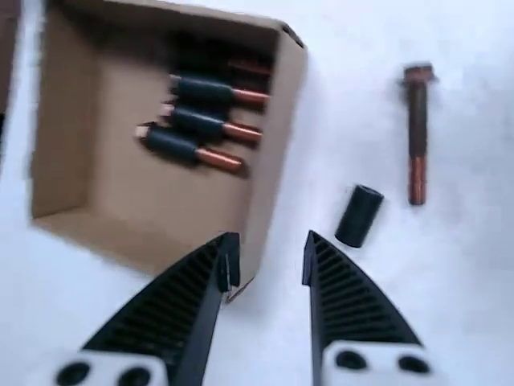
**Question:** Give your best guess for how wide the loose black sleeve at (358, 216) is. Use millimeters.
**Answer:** 17 millimeters

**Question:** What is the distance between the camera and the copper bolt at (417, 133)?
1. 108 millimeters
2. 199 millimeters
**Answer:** 2. 199 millimeters

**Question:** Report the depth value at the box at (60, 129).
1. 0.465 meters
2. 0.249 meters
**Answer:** 2. 0.249 meters

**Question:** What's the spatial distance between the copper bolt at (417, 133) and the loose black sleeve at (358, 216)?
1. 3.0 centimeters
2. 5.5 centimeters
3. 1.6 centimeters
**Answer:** 2. 5.5 centimeters

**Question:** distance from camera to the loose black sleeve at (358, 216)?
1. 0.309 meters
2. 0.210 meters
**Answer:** 2. 0.210 meters

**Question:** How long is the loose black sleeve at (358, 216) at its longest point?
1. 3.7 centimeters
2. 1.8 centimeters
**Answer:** 1. 3.7 centimeters

